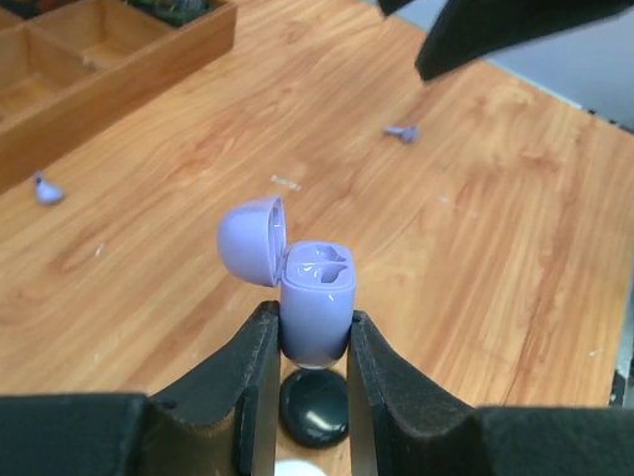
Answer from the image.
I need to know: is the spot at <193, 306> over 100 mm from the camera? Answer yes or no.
Yes
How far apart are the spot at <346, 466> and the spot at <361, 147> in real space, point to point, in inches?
11.4 in
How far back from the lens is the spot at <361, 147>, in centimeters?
46.1 cm
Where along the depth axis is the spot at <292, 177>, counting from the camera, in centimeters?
41.5 cm
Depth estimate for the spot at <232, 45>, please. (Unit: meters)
0.520 m
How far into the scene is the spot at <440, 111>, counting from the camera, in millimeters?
533 mm
